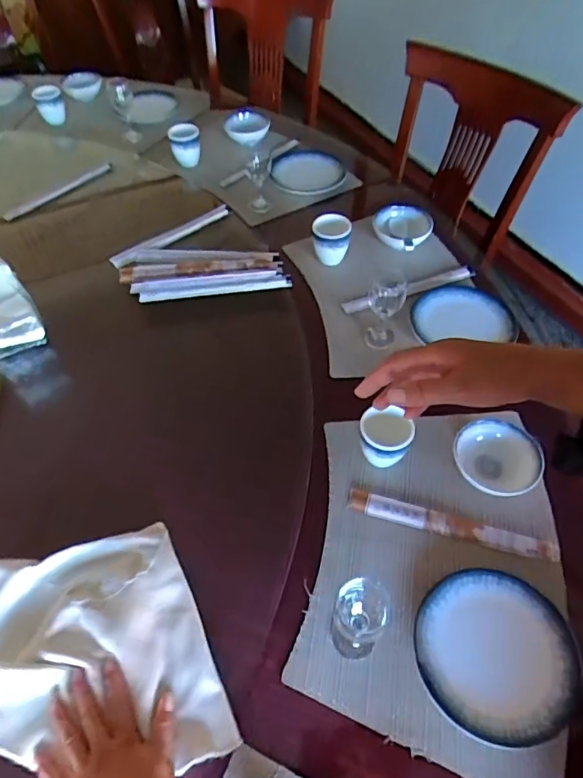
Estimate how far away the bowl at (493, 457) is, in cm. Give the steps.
Endpoints: (453, 457), (544, 457)
True size ≈ 12.6 cm
Size in the image = 544 − 453 = 91 px
Focal length ≈ 510 px
Depth = focal length × true size / size in the image = 510 × 12.6 / 91 = 70.6 cm
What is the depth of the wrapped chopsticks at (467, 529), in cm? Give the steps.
Endpoints: (348, 499), (560, 554)
True size ≈ 29.0 cm
Size in the image = √((560 − 348)² + (554 − 499)²) = 219 px
Depth = focal length × true size / size in the image = 510 × 29.0 / 219 = 67.5 cm
